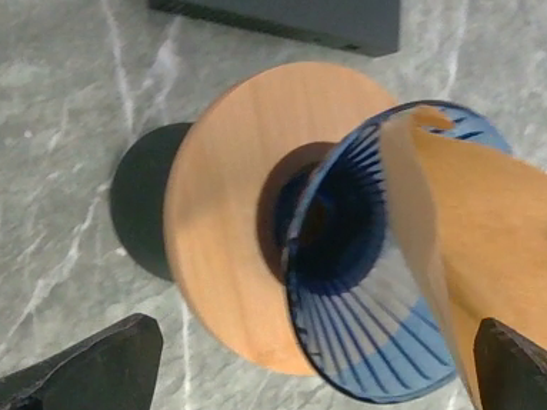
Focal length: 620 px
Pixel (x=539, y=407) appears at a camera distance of 93 mm.
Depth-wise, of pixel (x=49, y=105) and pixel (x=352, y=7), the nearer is pixel (x=49, y=105).
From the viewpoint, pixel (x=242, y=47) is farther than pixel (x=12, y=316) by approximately 59 mm.
